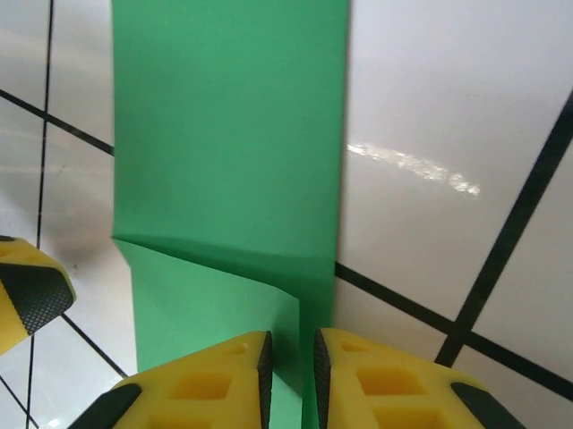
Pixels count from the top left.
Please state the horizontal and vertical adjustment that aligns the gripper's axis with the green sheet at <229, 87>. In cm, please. 2.0 cm left; 6.0 cm up
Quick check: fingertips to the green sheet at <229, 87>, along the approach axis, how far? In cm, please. Approx. 4.9 cm
